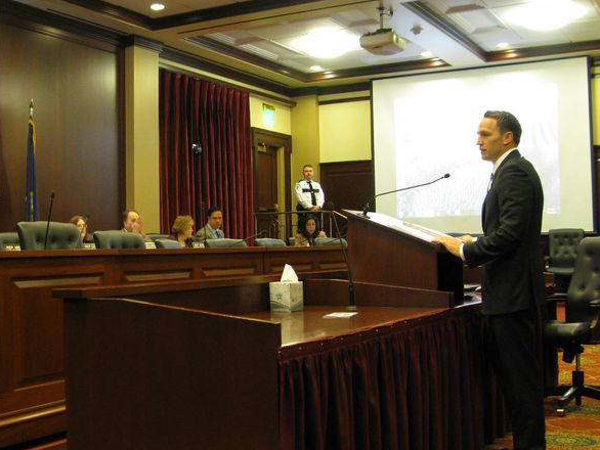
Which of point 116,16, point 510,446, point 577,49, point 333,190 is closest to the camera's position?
point 510,446

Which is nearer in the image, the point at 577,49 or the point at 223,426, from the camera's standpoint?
the point at 223,426

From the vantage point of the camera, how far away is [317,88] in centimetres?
1294

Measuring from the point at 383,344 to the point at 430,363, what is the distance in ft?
1.37

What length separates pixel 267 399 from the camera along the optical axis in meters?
1.98

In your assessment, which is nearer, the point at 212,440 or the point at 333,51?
the point at 212,440

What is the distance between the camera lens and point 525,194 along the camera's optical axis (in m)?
3.08

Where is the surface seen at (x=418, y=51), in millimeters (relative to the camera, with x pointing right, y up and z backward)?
(1667, 2452, -11087)

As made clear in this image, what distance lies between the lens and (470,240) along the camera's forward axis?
3.15 m

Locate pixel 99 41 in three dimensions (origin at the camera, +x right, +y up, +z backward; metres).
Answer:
(-2.31, 2.12, -8.90)

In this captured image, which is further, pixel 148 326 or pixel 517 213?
pixel 517 213

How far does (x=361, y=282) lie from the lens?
346 cm

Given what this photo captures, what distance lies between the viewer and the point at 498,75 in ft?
37.7

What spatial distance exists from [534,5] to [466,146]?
9.34 feet

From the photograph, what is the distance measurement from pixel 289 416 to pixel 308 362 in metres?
0.16

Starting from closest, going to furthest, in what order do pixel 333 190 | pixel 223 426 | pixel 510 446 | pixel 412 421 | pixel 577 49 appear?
1. pixel 223 426
2. pixel 412 421
3. pixel 510 446
4. pixel 577 49
5. pixel 333 190

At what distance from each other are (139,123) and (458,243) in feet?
22.0

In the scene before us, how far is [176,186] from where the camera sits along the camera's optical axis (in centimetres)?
1007

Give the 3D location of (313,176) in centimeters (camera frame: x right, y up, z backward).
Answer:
(23, 81, -1300)

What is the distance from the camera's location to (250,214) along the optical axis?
11.7 metres

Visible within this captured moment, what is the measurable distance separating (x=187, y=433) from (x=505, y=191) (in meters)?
1.65

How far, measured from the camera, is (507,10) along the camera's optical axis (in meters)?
9.32

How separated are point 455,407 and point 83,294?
5.09 feet
